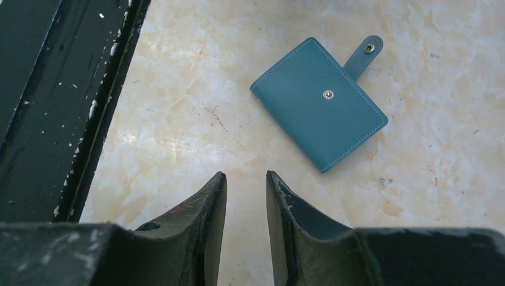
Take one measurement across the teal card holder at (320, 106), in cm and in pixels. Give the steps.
True size ≈ 10.3 cm
Edge pixels: (299, 44), (372, 134)
Size in the image = sqrt((372 - 299)^2 + (134 - 44)^2) = 116 px
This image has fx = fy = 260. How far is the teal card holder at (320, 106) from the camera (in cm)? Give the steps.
Depth = focal length * true size / size in the image = 260 * 10.3 / 116 = 23.1 cm
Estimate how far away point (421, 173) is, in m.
0.25
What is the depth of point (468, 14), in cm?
29.4
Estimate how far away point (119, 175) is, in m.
0.23
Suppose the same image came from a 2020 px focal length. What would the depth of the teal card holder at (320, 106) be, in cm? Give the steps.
Depth = focal length * true size / size in the image = 2020 * 10.3 / 116 = 179.4 cm
